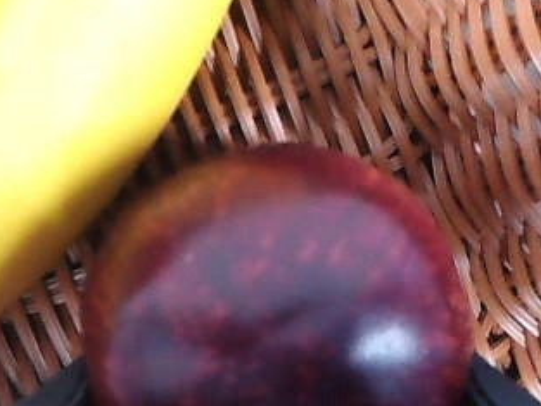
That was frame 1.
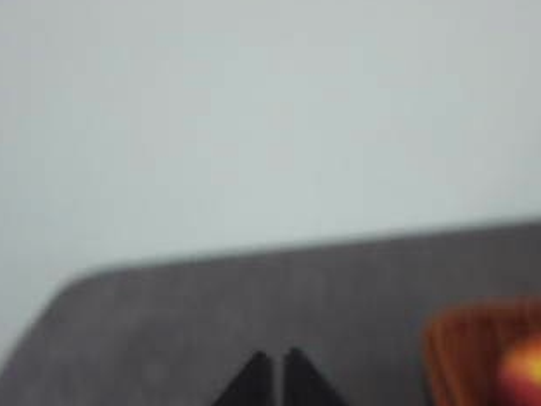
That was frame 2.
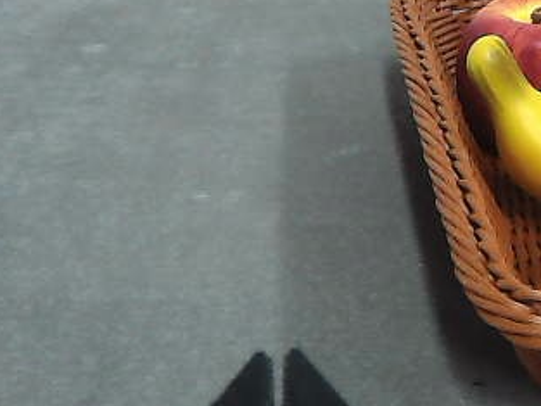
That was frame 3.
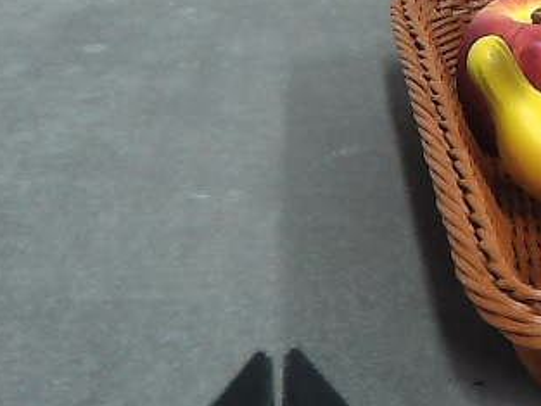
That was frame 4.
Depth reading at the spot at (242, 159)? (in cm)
39.9 cm
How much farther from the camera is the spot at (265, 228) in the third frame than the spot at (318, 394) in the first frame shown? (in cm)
25.2 cm
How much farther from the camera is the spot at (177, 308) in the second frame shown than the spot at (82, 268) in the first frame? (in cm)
53.4 cm
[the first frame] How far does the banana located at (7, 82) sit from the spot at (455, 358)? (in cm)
7.3 cm
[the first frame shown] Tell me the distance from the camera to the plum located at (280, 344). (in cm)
9.7 cm
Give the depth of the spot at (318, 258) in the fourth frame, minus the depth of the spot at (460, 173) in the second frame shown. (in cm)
-41.3 cm
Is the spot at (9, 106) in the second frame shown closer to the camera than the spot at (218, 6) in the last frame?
no
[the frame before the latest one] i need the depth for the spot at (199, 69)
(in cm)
49.3 cm
